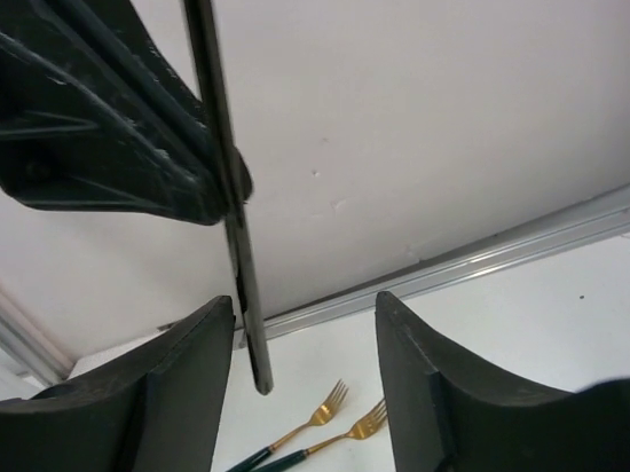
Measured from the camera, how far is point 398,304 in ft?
0.422

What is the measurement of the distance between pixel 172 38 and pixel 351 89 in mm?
226

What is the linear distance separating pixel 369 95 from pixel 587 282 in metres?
0.346

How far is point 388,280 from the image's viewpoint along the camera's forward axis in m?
0.692

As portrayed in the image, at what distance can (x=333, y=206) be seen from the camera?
26.89 inches

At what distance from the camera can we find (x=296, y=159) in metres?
0.639

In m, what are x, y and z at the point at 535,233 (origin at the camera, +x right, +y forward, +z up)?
(0.312, 0.633, 0.004)

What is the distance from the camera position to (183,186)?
0.109m

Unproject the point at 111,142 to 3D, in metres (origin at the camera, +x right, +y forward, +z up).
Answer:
(-0.052, 0.117, 0.024)

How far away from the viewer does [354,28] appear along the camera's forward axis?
0.548 metres

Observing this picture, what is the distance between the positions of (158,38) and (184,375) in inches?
21.19

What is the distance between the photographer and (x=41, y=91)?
124 mm

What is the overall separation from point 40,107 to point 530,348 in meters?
0.477

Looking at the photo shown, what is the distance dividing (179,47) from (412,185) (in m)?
0.363

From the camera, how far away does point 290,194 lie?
2.193ft

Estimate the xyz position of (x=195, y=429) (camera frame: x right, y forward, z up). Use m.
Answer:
(-0.026, 0.097, -0.042)

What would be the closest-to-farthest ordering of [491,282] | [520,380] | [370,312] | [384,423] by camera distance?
[520,380]
[384,423]
[491,282]
[370,312]

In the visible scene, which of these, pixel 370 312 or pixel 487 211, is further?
pixel 487 211

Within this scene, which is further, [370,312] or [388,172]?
[388,172]

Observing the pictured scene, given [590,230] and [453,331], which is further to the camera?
[590,230]

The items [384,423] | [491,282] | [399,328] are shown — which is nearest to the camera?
[399,328]

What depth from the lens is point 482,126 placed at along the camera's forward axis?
0.622 meters

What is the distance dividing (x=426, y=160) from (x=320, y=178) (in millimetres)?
154
